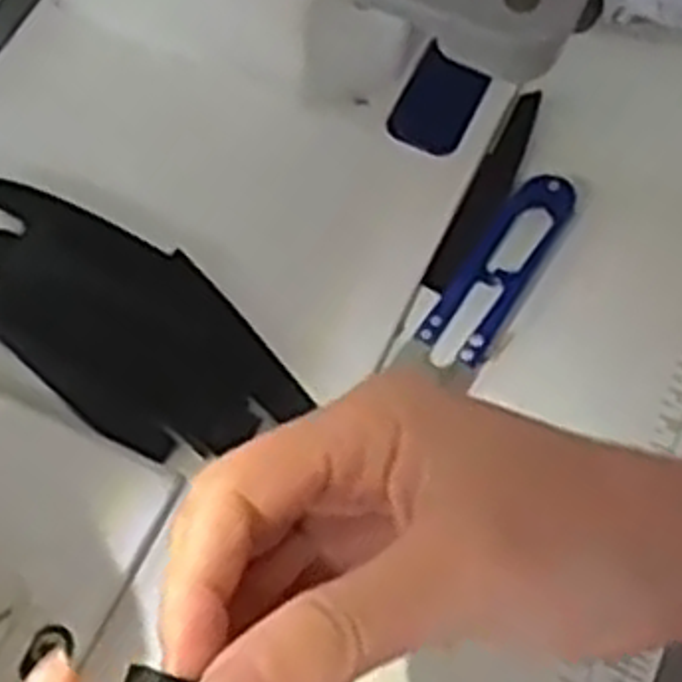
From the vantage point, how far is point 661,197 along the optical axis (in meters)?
0.448

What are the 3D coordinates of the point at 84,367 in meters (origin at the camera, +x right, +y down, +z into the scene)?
(-0.081, 0.008, 0.406)

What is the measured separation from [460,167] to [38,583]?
204mm

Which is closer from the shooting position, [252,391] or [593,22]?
[252,391]

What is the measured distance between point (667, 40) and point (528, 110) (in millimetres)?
64

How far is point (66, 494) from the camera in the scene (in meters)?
0.400

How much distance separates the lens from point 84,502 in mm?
399

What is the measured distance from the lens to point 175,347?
410mm

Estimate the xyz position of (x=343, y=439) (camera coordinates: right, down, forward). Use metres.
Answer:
(0.001, 0.020, 0.265)

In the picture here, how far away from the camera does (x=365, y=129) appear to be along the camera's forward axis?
46.8cm

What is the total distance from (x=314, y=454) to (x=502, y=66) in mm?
171

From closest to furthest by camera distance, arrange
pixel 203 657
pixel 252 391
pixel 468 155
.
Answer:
pixel 203 657, pixel 252 391, pixel 468 155

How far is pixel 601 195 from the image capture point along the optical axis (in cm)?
45.0

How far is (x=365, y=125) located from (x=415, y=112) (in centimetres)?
2.0

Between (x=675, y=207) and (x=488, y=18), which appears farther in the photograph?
(x=675, y=207)

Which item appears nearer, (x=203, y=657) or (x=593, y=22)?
(x=203, y=657)

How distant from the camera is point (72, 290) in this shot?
16.24 inches

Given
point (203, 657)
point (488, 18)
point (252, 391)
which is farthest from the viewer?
point (252, 391)

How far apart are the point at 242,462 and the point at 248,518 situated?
1.2 cm

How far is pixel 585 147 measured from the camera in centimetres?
46.0

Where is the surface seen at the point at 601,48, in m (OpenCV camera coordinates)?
(0.099, -0.111, 0.475)

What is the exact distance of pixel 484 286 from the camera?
43.8 centimetres

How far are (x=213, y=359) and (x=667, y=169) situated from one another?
0.580ft
